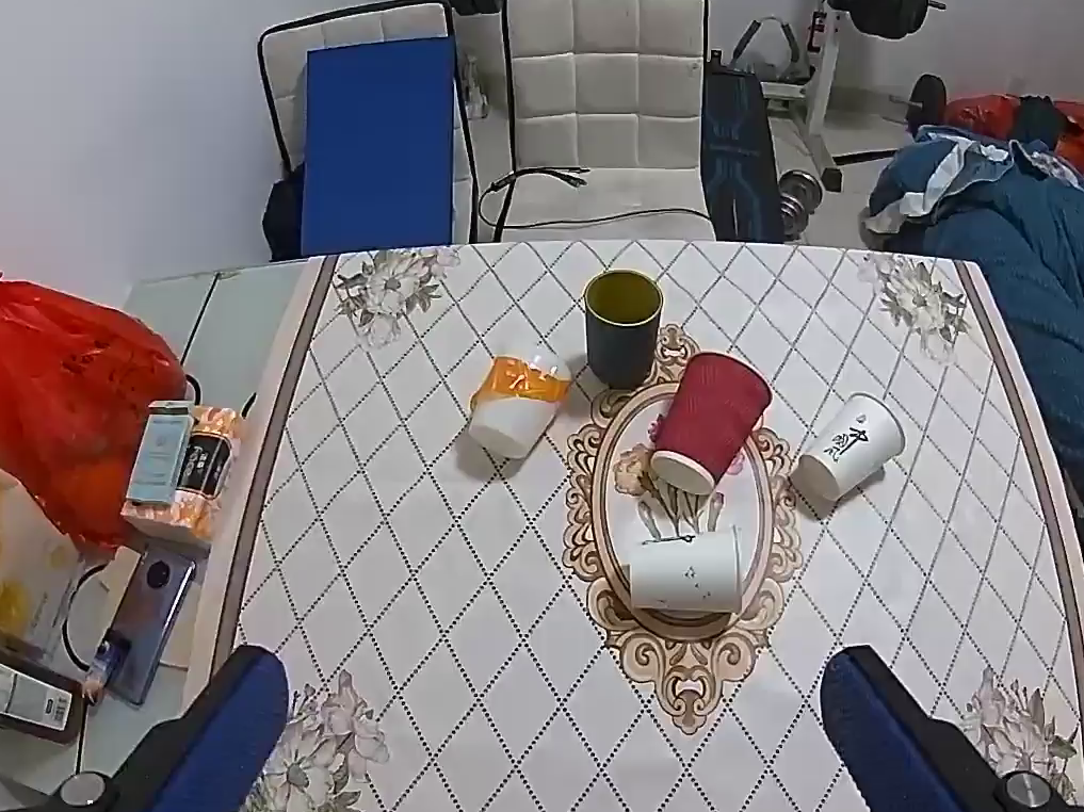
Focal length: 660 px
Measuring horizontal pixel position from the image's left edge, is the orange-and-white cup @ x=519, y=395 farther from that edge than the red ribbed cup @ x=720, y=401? No.
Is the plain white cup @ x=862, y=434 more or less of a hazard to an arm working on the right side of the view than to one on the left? More.
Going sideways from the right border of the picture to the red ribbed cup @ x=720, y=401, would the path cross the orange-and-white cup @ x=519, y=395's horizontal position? No.
